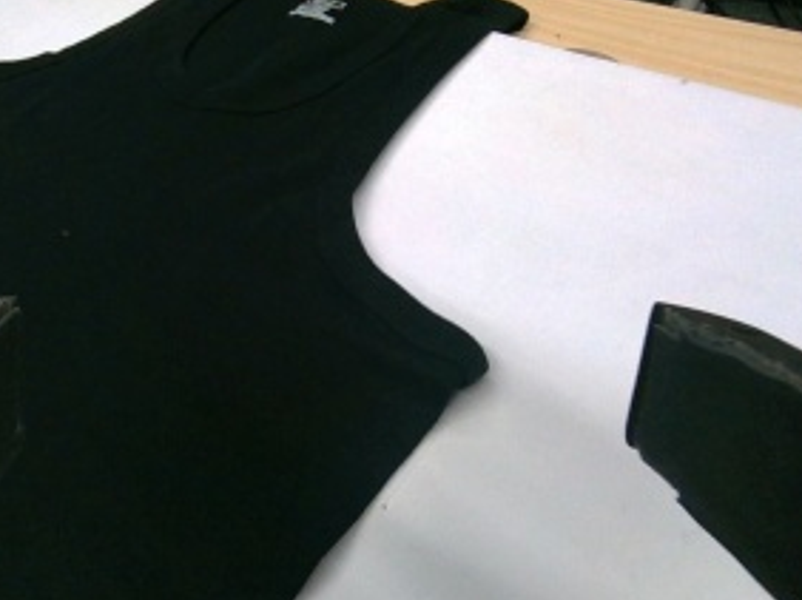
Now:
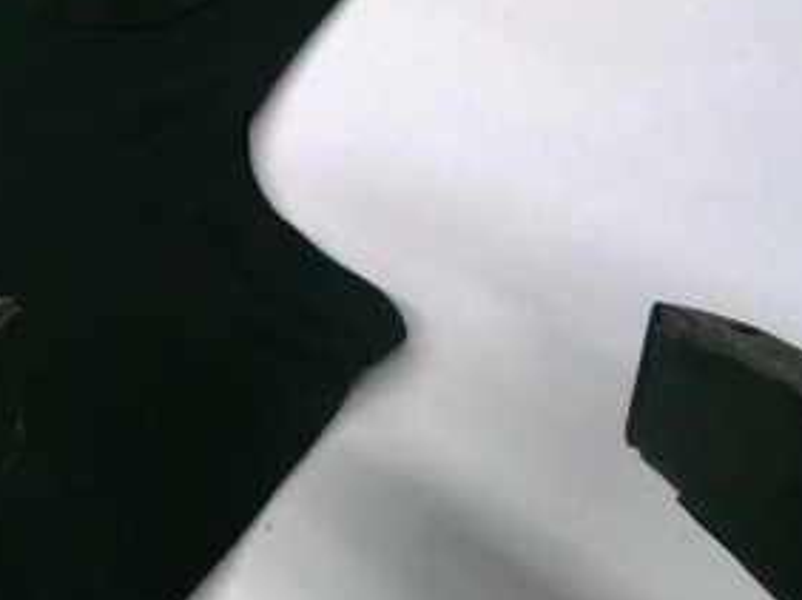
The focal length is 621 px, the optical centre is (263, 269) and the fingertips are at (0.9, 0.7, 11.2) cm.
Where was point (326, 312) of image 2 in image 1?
[425, 346]
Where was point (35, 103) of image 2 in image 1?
[169, 169]
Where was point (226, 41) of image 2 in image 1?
[328, 130]
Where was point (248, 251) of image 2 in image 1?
[360, 297]
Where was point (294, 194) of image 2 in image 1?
[393, 255]
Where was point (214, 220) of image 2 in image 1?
[330, 272]
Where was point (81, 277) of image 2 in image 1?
[220, 310]
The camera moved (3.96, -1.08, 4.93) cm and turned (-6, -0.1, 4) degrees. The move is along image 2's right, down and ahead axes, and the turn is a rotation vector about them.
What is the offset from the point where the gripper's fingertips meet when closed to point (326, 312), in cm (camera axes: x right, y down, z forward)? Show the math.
Same point in image 1: (425, 346)
Lens distortion: small
Corrected for the turn = (425, 346) rotated by (6, 0.1, -4) degrees = (428, 269)
Shift in x = 428 − 326 = 102 px
Pixels from centre = 428 − 263 = 165 px
Depth = (focal length × move right − pixels from centre × move ahead) ÷ shift = (621 × 3.96 − 165 × 4.93) ÷ 102 = (2459.16 − 813.45) ÷ 102 = 1645.71 ÷ 102 = 16.1 cm
Right of the camera = (x − centre x) × depth ÷ focal length = (326 − 263) × 16.1 ÷ 621 = 1.6 cm
Down from the camera = (y − centre y) × depth ÷ focal length = (312 − 269) × 16.1 ÷ 621 = 1.1 cm
Offset = (right, down, depth) − fingertips = (1.6, 1.1, 16.1) − (0.9, 0.7, 11.2) = (0.7, 0.4, 4.9) cm
If I closed now, would that point be between the fingertips? no
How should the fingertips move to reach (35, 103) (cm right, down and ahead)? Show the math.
Same point in image 1: (169, 169)
Lens distortion: small
Corrected for the turn = (169, 169) rotated by (6, 0.1, -4) degrees = (159, 108)
Shift in x = 159 − 35 = 124 px
Pixels from centre = 159 − 263 = -104 px
Depth = (focal length × move right − pixels from centre × move ahead) ÷ shift = (621 × 3.96 − (-104) × 4.93) ÷ 124 = (2459.16 − (-512.72)) ÷ 124 = 2971.88 ÷ 124 = 24.0 cm
Right of the camera = (x − centre x) × depth ÷ focal length = (35 − 263) × 24.0 ÷ 621 = -8.8 cm
Down from the camera = (y − centre y) × depth ÷ focal length = (103 − 269) × 24.0 ÷ 621 = -6.4 cm
Offset = (right, down, depth) − fingertips = (-8.8, -6.4, 24.0) − (0.9, 0.7, 11.2) = (-9.7, -7.1, 12.8) cm
If I closed now, would that point be between the fingertips? no
